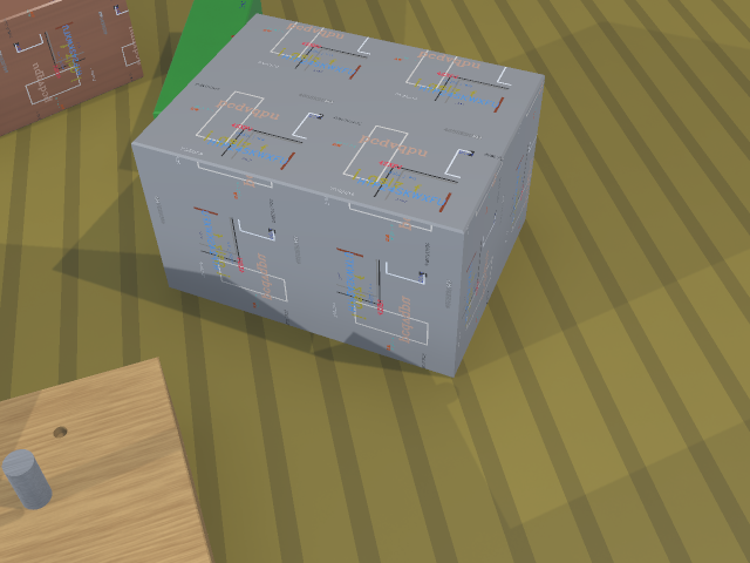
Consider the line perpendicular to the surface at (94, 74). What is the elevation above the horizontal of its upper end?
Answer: 0°
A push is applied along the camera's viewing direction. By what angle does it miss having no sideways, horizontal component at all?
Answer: 43°
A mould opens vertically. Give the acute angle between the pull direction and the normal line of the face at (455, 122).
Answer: 0°
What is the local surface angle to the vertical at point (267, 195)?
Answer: 0°
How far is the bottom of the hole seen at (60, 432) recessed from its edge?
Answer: 4 mm
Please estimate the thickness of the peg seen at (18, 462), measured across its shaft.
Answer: 9 mm
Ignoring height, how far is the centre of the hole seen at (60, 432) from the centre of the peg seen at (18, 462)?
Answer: 24 mm
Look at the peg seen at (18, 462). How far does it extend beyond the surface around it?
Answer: 20 mm
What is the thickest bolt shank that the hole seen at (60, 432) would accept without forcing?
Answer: 5 mm
